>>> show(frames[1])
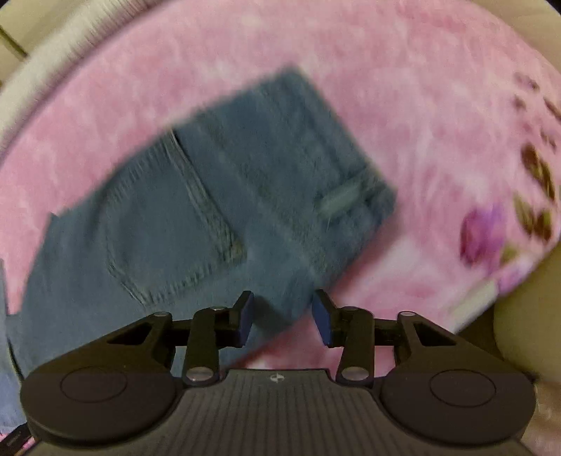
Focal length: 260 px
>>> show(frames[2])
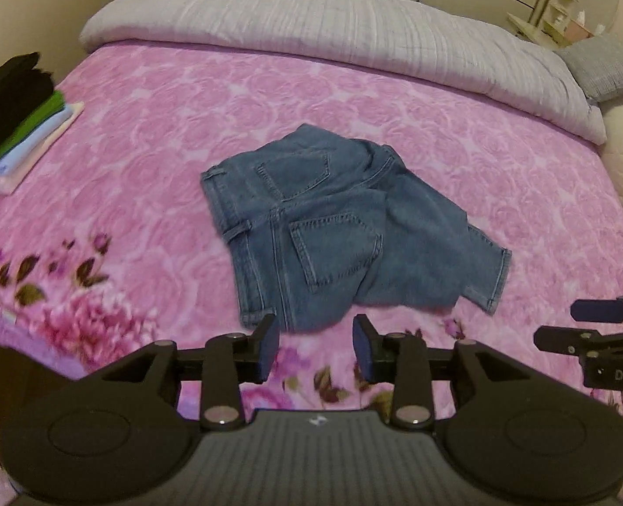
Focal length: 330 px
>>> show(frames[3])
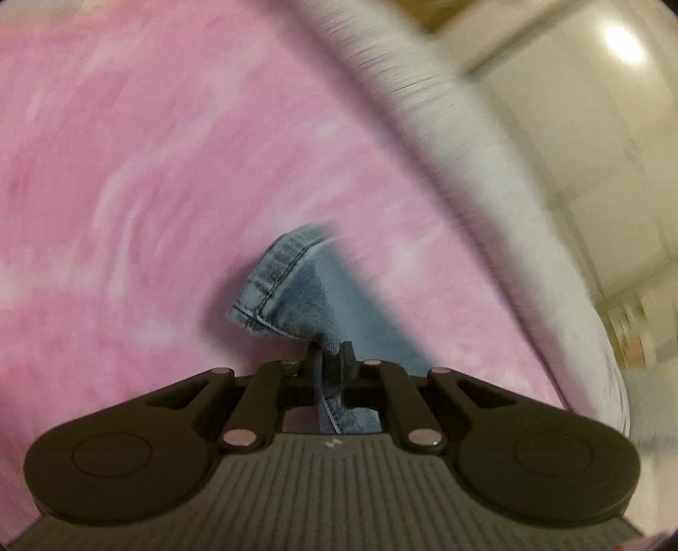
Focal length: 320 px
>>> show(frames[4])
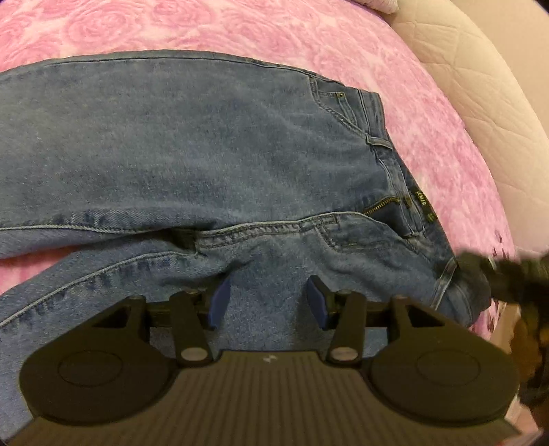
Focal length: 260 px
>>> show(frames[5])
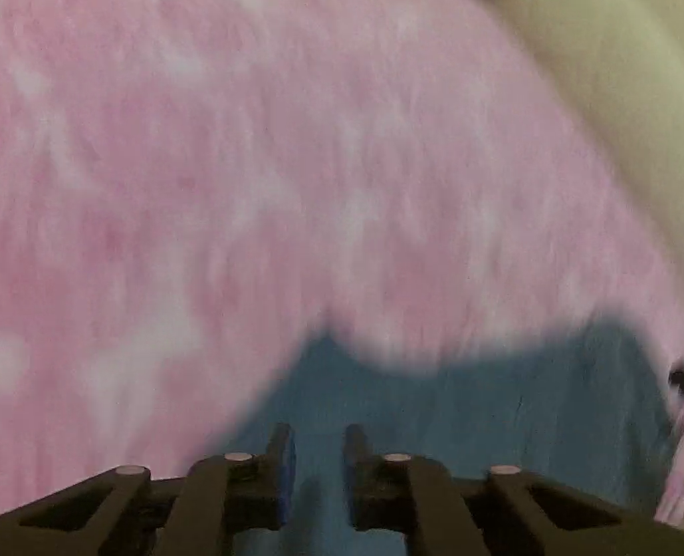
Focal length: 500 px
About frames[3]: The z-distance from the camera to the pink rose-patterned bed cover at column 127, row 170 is 15.1 cm.
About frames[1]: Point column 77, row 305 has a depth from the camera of 21.4 cm.
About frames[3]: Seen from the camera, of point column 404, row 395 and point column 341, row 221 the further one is point column 341, row 221.
